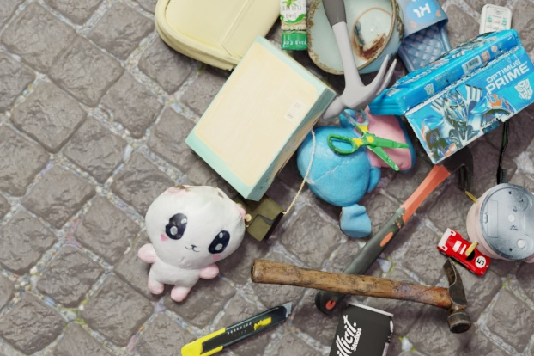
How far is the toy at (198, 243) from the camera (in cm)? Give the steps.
Opposite edges: (180, 185), (180, 302)
Actual size across the view ≈ 16.6 cm
Size in pixels = 302 − 185 = 117 px
Focal length ≈ 790 px
Depth = focal length × actual size ÷ size in pixels = 790 × 16.6 ÷ 117 = 112.1 cm
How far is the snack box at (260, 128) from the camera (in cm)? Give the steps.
Opposite edges: (299, 63), (218, 174)
Actual size across the view ≈ 19.7 cm
Size in pixels = √((299 − 218)² + (174 − 63)²) = 137 px
Depth = focal length × actual size ÷ size in pixels = 790 × 19.7 ÷ 137 = 113.6 cm
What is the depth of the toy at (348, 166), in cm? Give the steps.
Opposite edges: (301, 143), (371, 232)
Actual size across the view ≈ 17.2 cm
Size in pixels = √((371 − 301)² + (232 − 143)²) = 113 px
Depth = focal length × actual size ÷ size in pixels = 790 × 17.2 ÷ 113 = 120.2 cm
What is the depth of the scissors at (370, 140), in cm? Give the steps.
Opposite edges: (328, 136), (412, 161)
Actual size across the view ≈ 12.7 cm
Size in pixels = √((412 − 328)² + (161 − 136)²) = 88 px
Depth = focal length × actual size ÷ size in pixels = 790 × 12.7 ÷ 88 = 114.0 cm
